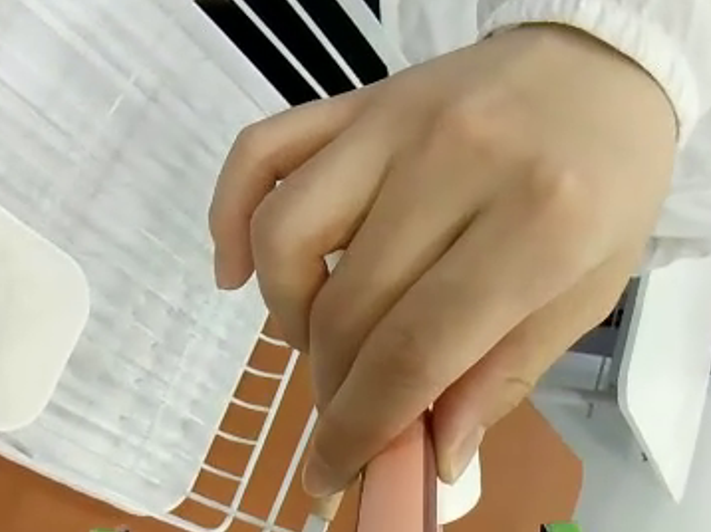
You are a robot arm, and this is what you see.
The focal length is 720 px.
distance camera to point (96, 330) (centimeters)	42.9
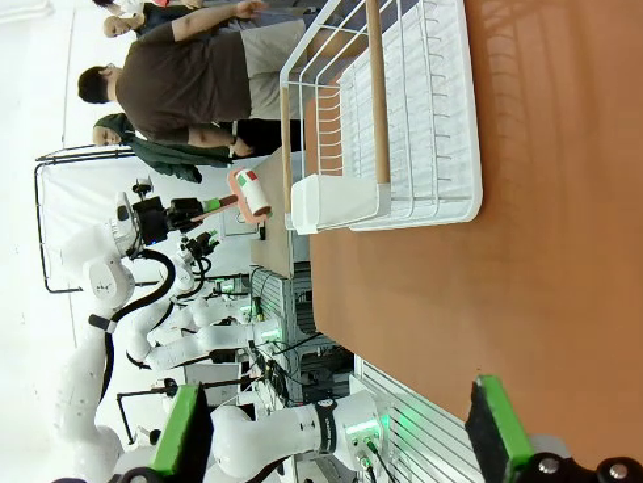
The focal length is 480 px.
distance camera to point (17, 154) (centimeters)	295.0
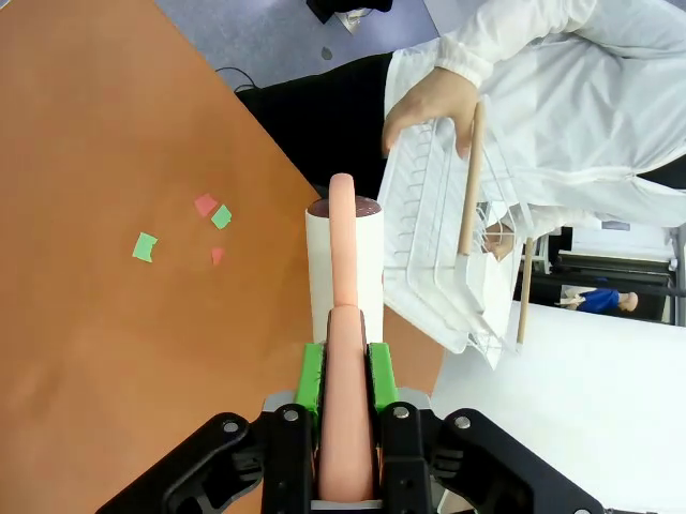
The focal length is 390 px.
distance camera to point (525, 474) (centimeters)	7.6
